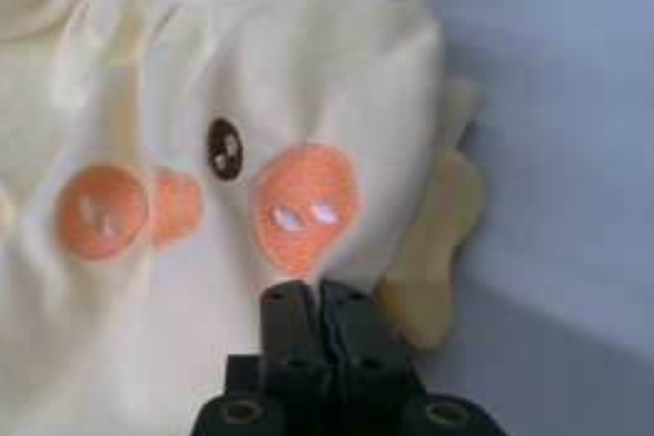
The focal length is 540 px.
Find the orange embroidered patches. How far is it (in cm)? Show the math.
Pixel: (303, 209)
Endpoints: (263, 249), (340, 153)
Size in pixels = sqrt((340 - 263)^2 + (249 - 153)^2) = 123 px
True size ≈ 2.9 cm
Depth = focal length * true size / size in pixels = 540 * 2.9 / 123 = 12.7 cm
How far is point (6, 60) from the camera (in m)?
0.227
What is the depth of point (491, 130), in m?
0.146
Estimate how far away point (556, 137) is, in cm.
13.7
